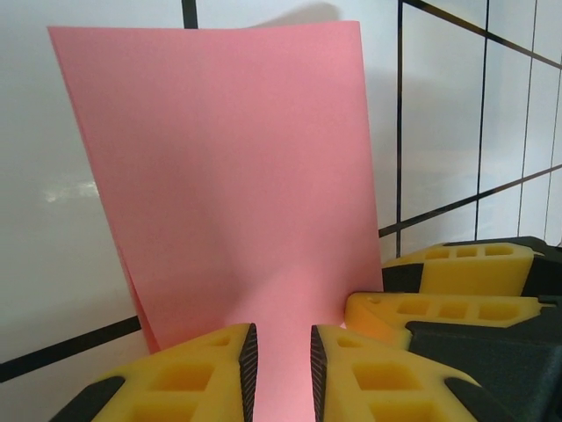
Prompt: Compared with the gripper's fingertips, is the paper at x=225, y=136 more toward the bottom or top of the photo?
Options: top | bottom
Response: top

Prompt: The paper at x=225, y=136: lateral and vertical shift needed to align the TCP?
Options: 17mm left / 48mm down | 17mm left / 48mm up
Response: 17mm left / 48mm up

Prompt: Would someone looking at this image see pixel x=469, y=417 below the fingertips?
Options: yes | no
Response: yes

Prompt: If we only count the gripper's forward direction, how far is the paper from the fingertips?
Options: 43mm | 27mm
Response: 27mm

